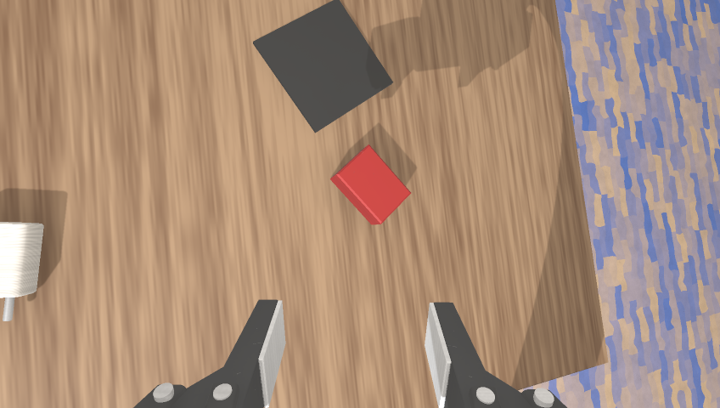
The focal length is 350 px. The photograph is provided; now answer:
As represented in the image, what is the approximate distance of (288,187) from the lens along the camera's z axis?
29.1cm

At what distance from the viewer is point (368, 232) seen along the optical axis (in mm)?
309

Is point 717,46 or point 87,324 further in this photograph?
point 717,46

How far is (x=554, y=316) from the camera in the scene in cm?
36.0

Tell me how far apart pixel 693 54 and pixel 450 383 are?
2.361 m

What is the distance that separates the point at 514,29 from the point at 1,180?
0.465 m

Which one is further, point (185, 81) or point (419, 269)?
point (419, 269)

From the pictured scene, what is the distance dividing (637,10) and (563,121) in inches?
69.94

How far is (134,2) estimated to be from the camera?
0.269m

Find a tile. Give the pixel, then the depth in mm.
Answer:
[323, 64], 306 mm

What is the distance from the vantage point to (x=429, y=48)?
1.125 feet

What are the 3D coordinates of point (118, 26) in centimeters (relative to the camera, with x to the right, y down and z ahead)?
(-18.2, -13.4, 26.4)

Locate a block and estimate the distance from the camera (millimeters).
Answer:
[371,185], 285 millimeters

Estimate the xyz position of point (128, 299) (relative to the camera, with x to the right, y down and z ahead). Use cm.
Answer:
(-16.6, 6.9, 25.1)

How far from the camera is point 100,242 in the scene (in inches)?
9.81

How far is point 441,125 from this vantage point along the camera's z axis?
13.38 inches

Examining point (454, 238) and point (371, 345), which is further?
point (454, 238)

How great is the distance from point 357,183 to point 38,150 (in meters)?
0.225

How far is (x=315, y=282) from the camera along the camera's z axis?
291mm
